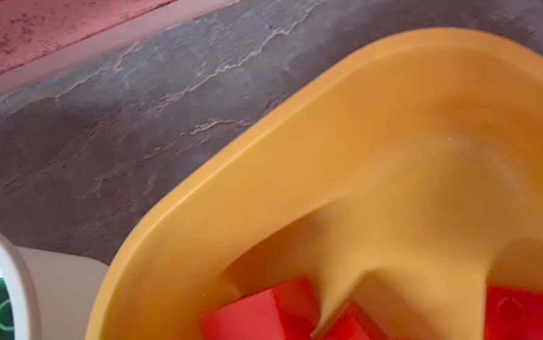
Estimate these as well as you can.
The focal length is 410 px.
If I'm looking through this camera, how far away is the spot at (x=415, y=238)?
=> 16.1 cm
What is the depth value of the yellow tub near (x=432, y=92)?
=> 13.3 cm
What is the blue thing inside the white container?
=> The thing partly visible inside the white container is green, not blue.
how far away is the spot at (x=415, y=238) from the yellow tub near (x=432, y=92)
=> 5.8 cm
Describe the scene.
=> A yellow tub with red blocks in it fills much of the view, resting on a dark grey, stone-like surface. Part of a white container with something green inside shows at the lower left. A reddish-pink strip runs across the top left corner.
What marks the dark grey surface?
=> It has uneven, pale vein-like lines running across it.
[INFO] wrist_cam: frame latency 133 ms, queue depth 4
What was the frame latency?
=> The frame latency was 133 ms.
